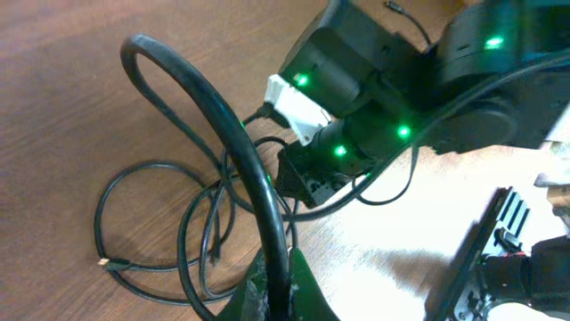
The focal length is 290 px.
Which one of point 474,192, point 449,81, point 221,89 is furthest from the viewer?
point 474,192

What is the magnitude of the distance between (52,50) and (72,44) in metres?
0.023

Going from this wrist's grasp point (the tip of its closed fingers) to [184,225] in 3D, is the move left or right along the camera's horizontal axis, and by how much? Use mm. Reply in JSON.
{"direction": "left", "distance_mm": 113}

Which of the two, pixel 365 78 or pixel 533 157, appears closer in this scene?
pixel 365 78

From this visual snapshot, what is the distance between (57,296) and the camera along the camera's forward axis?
271 mm

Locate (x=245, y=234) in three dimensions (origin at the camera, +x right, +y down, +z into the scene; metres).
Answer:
(-0.049, 0.089, 0.354)

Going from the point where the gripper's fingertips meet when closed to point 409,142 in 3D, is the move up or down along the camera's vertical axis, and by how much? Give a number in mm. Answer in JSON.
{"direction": "up", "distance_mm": 47}

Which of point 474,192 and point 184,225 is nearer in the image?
point 184,225

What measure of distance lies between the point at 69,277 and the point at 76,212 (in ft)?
0.207

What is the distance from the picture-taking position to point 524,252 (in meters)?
0.501

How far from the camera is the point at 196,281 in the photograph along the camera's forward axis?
1.044 ft

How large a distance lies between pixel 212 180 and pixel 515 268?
0.432m

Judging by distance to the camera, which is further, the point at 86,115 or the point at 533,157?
the point at 533,157

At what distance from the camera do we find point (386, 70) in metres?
0.189

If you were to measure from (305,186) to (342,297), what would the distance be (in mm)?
192

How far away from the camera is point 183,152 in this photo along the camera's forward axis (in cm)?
35.6

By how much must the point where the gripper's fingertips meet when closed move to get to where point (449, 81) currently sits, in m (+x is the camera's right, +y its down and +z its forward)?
(0.097, -0.080, 0.073)

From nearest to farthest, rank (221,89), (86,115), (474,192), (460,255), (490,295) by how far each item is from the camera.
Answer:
(86,115) < (221,89) < (490,295) < (460,255) < (474,192)

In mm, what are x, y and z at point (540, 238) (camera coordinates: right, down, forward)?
(495, 151, 557)

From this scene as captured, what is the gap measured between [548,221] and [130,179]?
76.4 cm

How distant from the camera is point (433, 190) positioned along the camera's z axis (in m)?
0.491

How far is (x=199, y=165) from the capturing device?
35.9 cm

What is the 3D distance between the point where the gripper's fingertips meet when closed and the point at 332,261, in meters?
0.312

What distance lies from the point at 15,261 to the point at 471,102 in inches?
15.54

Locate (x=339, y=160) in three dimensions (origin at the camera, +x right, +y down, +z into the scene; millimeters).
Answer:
(48, 0, 258)

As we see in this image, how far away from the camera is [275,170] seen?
0.394 m

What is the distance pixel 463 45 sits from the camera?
0.565ft
